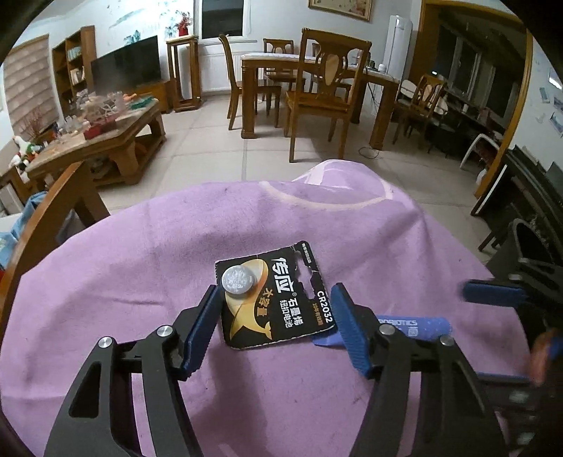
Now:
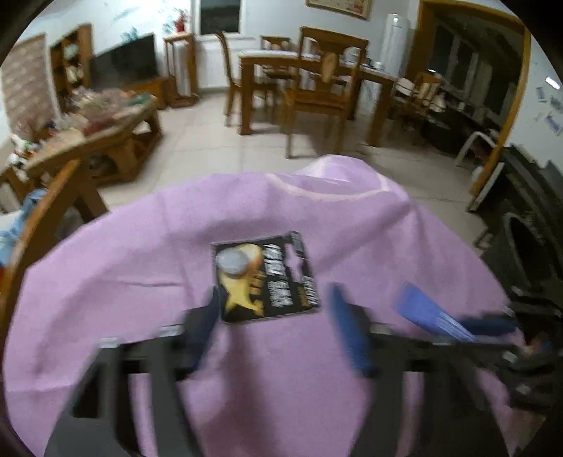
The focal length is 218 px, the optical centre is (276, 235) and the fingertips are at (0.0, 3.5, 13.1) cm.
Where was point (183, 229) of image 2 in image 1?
[167, 243]
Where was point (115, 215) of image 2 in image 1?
[101, 226]
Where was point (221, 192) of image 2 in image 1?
[209, 204]
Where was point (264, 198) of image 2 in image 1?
[256, 209]
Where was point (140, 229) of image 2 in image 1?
[125, 242]
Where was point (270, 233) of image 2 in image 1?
[270, 247]
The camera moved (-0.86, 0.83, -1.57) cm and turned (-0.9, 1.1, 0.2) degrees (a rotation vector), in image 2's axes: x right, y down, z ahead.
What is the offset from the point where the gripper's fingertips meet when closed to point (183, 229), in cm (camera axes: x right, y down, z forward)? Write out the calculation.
Same point in image 1: (167, 243)
Lens distortion: too large to triangulate
Estimated depth ≈ 15.4 cm
Right of the camera ≈ -7.1 cm
Down from the camera ≈ -0.5 cm
From the fingertips = (right, down, depth) - fingertips = (-7.1, -0.5, 15.4) - (0.0, 3.5, 13.1) = (-7.1, -4.0, 2.3) cm
Would closing now pinch that exact spot? no
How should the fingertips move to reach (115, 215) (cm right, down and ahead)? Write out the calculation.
Same point in image 1: (101, 226)
Lens distortion: too large to triangulate
Estimated depth ≈ 15.7 cm
Right of the camera ≈ -14.7 cm
Down from the camera ≈ -1.8 cm
From the fingertips = (right, down, depth) - fingertips = (-14.7, -1.8, 15.7) - (0.0, 3.5, 13.1) = (-14.7, -5.3, 2.6) cm
Would closing now pinch that exact spot? no
